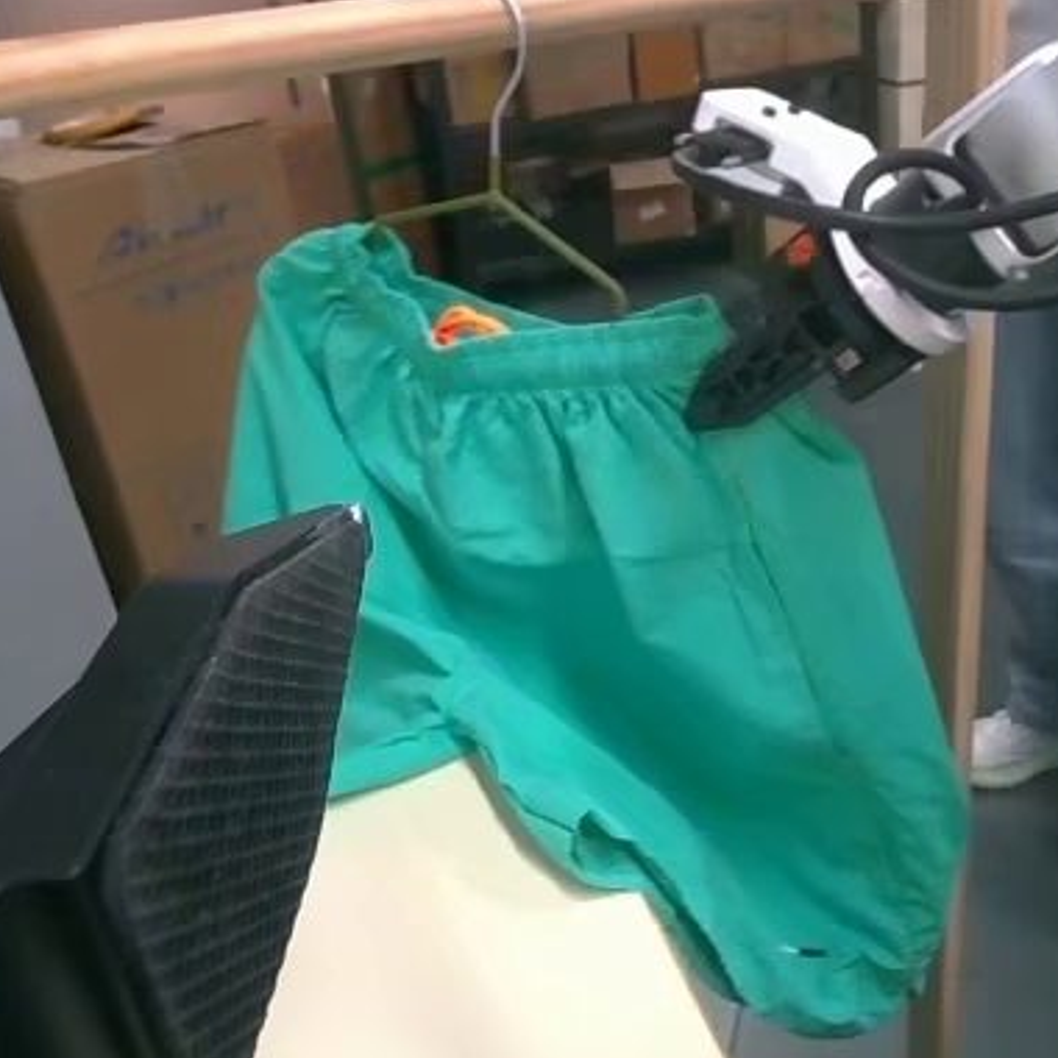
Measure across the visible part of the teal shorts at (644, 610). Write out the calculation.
Actual span ≈ 33.4 cm
Opposite edges: (238, 399), (952, 770)
Span in pixels = sqrt((952 - 238)^2 + (770 - 399)^2) = 805 px
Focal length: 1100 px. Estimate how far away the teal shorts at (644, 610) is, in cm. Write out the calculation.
Distance = focal length * actual span / span in pixels = 1100 * 33.4 / 805 = 45.6 cm
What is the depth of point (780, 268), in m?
0.37
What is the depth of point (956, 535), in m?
0.57
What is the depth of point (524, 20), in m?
0.43
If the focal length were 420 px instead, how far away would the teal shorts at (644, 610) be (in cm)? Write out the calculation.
Distance = focal length * actual span / span in pixels = 420 * 33.4 / 805 = 17.4 cm
